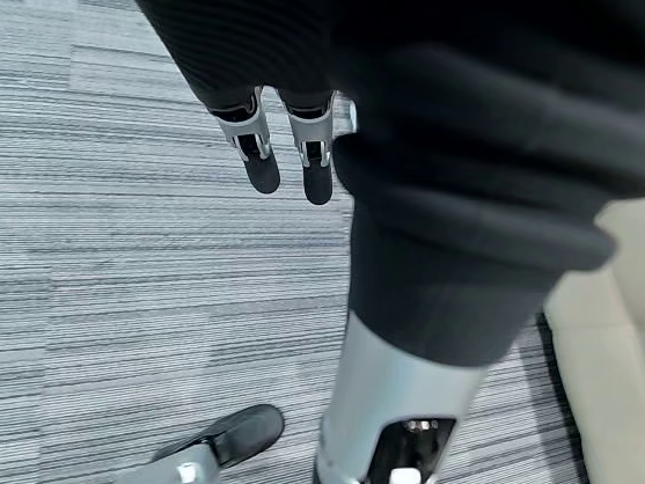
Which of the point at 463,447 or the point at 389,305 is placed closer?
the point at 389,305

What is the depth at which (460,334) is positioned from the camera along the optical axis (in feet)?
0.217

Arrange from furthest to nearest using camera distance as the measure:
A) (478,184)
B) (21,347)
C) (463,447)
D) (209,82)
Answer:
(463,447) → (21,347) → (209,82) → (478,184)

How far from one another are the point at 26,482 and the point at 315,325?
427 mm

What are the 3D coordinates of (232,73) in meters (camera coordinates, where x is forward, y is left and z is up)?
(0.096, 0.022, 0.041)

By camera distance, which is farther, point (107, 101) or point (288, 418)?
point (107, 101)

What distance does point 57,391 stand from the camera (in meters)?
0.489

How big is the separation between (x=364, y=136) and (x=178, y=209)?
0.602 m

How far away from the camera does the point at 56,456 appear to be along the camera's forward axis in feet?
1.515

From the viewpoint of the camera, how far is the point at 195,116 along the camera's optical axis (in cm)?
68.5

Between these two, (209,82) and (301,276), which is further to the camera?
(301,276)

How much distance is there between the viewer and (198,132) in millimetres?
674

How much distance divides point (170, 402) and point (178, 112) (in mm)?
487

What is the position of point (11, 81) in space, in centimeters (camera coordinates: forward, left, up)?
(62.5, 49.7, 25.4)

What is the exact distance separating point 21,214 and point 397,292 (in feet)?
2.203

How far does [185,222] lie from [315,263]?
22.3 centimetres

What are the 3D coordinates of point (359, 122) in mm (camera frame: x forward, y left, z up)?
(66, -7, 21)

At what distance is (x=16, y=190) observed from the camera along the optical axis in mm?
569

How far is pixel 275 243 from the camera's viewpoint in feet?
2.079

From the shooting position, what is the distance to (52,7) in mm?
689

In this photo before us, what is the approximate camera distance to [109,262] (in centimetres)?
56.2

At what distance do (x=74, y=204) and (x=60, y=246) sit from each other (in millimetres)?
69

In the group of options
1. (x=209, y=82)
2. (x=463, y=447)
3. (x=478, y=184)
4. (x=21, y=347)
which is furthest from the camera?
(x=463, y=447)
